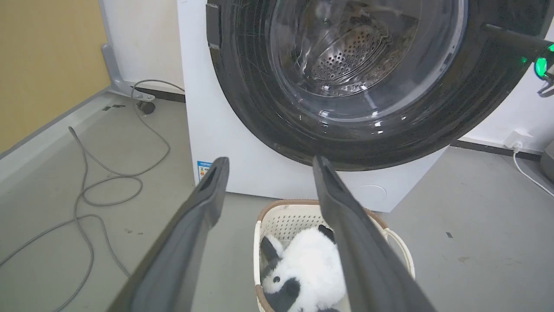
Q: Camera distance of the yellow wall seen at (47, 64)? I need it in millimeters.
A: Depth: 632 millimeters.
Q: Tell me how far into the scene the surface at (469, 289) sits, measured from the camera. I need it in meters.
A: Somewhere near 0.546 meters.
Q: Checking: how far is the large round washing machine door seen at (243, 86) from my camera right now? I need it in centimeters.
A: The camera is 39.0 centimeters from the large round washing machine door seen at (243, 86).
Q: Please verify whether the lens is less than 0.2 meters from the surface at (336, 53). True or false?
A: false
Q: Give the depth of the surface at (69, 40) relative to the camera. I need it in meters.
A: Its depth is about 0.686 meters.
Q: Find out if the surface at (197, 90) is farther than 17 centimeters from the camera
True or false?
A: true
